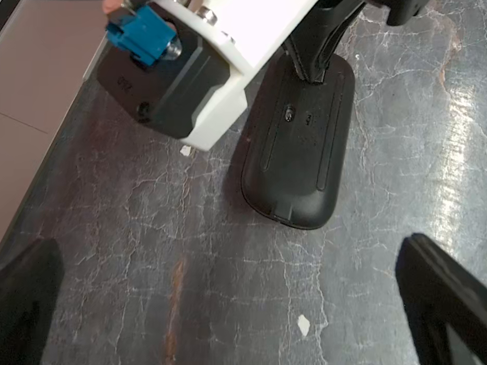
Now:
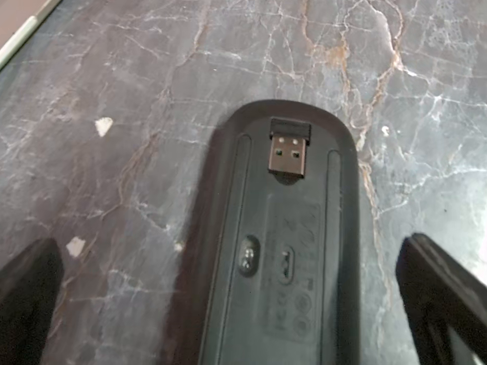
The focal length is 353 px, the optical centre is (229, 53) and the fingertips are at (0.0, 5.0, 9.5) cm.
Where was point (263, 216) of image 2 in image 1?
[298, 98]
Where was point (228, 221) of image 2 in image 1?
[277, 99]
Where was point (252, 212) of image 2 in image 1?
[291, 96]
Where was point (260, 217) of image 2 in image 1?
[296, 99]
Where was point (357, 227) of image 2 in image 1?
[349, 110]
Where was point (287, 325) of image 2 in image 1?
[306, 142]
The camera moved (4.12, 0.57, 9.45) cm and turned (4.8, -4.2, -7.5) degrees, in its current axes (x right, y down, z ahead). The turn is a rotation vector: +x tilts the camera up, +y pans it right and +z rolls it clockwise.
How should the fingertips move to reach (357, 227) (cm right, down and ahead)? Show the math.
Same point in image 1: (349, 110)
Lens distortion: small, but non-square pixels can throw off triangulation
Estimated depth ≈ 11.9 cm
Right of the camera ≈ 4.3 cm
Down from the camera ≈ 5.5 cm
From the fingertips = (right, down, depth) - fingertips = (4.3, 5.5, 11.9) - (0.0, 5.0, 9.5) = (4.3, 0.5, 2.4) cm
Would the fingertips close on that exact spot? no
